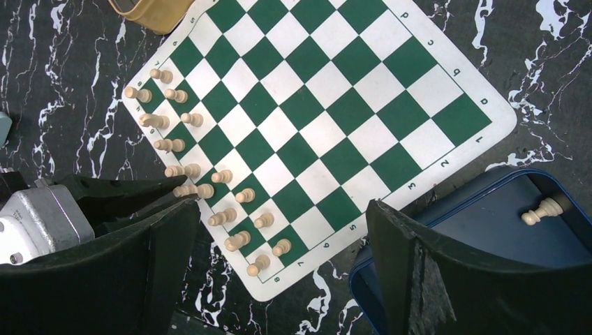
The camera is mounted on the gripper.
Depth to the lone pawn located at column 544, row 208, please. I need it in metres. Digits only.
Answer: 0.255
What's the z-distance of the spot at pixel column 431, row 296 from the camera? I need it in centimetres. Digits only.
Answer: 8.1
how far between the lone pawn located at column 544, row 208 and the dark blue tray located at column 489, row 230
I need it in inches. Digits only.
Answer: 1.9
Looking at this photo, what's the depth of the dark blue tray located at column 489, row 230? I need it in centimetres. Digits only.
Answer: 28.1
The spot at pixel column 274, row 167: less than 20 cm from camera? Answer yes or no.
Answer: No
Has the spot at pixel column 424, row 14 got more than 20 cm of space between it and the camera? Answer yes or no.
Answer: Yes
